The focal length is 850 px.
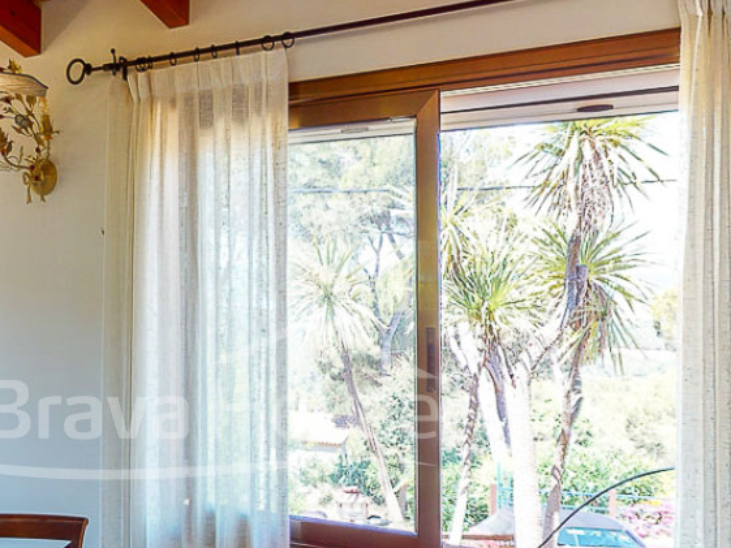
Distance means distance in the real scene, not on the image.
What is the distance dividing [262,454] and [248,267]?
23.9 inches

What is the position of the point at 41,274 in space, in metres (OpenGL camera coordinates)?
(-1.24, 0.02, -3.13)

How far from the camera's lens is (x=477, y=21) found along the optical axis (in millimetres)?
2768

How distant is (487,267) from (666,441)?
0.69 meters

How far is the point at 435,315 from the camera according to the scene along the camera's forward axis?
2.79m

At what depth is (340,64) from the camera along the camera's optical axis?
288cm

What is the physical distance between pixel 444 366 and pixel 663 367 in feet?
1.86

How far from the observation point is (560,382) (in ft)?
9.20

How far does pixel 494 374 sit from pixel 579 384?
9.0 inches

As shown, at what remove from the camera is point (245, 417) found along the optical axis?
2742 millimetres

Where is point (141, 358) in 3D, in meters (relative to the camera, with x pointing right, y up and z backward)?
(-0.76, -0.28, -2.83)

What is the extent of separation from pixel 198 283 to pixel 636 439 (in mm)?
1362

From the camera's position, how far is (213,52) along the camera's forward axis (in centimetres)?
290

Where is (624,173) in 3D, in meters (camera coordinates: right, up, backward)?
(0.66, 0.26, -2.80)

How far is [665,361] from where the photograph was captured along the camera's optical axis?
2.73m

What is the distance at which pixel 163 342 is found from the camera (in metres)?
2.85

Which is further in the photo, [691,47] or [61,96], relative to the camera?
[61,96]

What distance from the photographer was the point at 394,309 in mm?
2867

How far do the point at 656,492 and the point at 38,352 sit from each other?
2.09m

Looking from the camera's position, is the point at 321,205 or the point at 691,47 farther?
the point at 321,205
